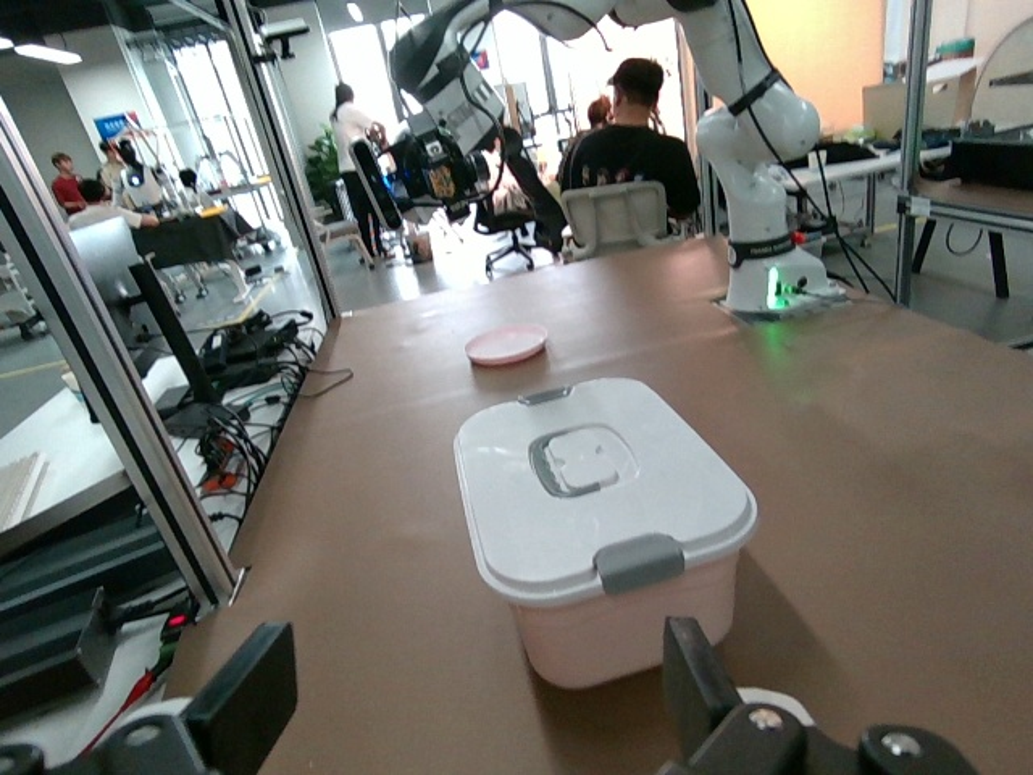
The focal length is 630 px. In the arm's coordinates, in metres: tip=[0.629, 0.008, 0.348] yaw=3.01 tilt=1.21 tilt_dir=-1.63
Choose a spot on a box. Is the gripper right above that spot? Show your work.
Box: pixel (610, 523)
Going straight down, the gripper lands: below the image
Offset right in the image ~ 0.044 m
Offset up in the image ~ 0.294 m
Image right, in the arm's axes = (cos(yaw), sin(yaw)) = (cos(3.01), sin(3.01)) = (-0.991, 0.131)
Image up, in the arm's axes = (-sin(yaw), cos(yaw)) = (-0.131, -0.991)
Move = offset right * image right + offset up * image up = 0.044 * (-0.991, 0.131) + 0.294 * (-0.131, -0.991) = (-0.082, -0.286) m
Target = tip + move = (0.629, 0.008) + (-0.082, -0.286) = (0.547, -0.278) m
Distance to move = sqrt((-0.082)**2 + (-0.286)**2) = 0.298 m
Lined up (within 0.02 m)? 0.298 >= 0.02, so no
